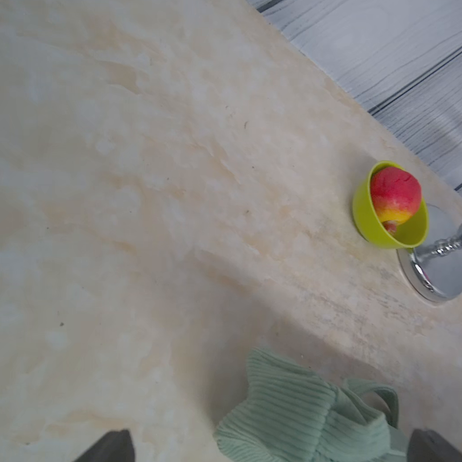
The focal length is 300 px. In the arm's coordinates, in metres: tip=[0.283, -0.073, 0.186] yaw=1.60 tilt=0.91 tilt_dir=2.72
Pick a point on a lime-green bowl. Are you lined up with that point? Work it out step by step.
Lime-green bowl: at (364, 214)
Going straight down, the gripper lands at: (153, 399)
Offset right in the picture ≈ 0.227 m
Offset up in the picture ≈ 0.194 m
Picture right, in the arm's axes = (cos(yaw), sin(yaw)) = (cos(1.60), sin(1.60)) = (-0.029, 1.000)
Picture up, in the arm's axes = (-sin(yaw), cos(yaw)) = (-1.000, -0.029)
Move = offset right · picture right + offset up · picture up = 0.227 · (-0.029, 1.000) + 0.194 · (-1.000, -0.029) = (-0.201, 0.221) m
Goal = tip + move = (0.283, -0.073) + (-0.201, 0.221) = (0.082, 0.148) m
Distance to move = √((-0.201)² + 0.221²) = 0.299 m
Lined up (within 0.02 m)? 0.299 ≥ 0.02, so no
